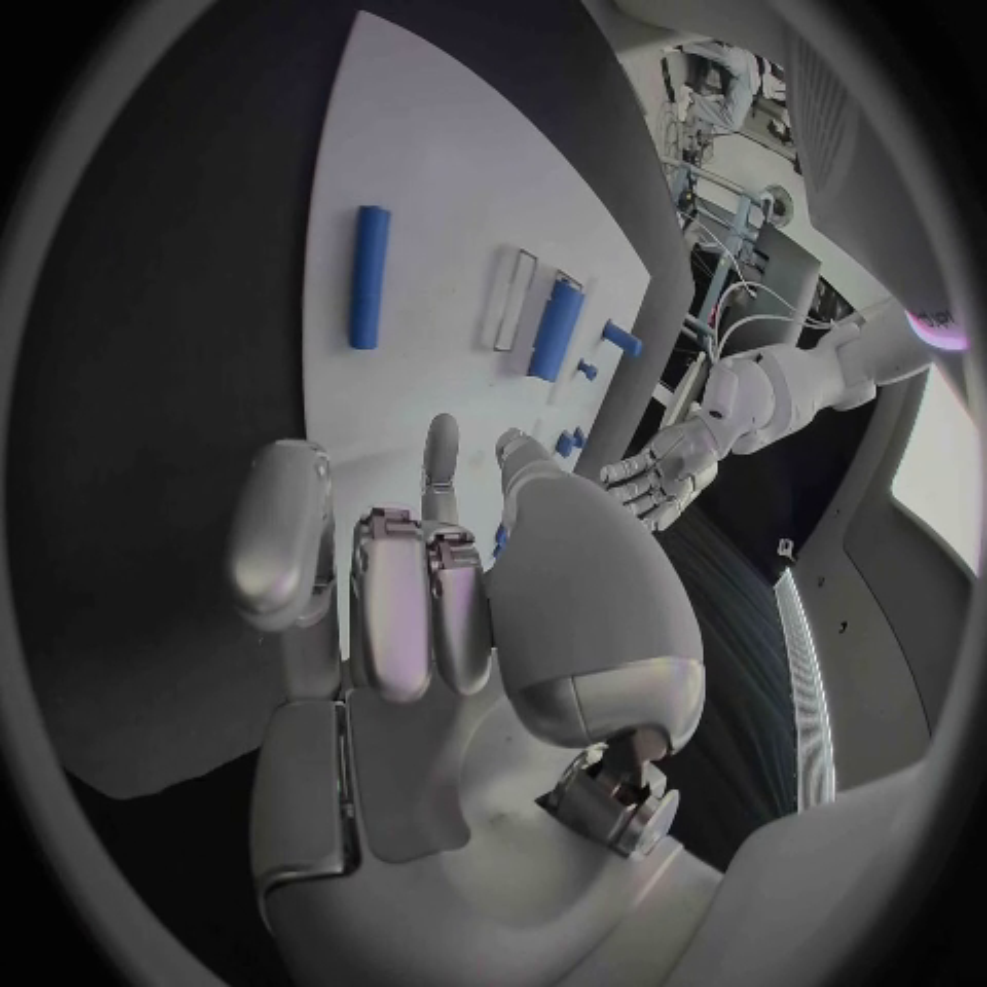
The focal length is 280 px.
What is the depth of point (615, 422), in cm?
48.4
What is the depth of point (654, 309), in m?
0.36
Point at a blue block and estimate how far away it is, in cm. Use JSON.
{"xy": [558, 327], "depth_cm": 17.9}
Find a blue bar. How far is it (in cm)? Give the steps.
Location: (373, 270)
Edges: (362, 349), (374, 205)
Size in the image = sqrt((374 - 362)^2 + (349 - 205)^2) = 144 px
Actual size: about 5.0 cm
Distance from the camera = focal length * actual size / size in the image = 280 * 5.0 / 144 = 9.7 cm
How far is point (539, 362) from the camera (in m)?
0.19
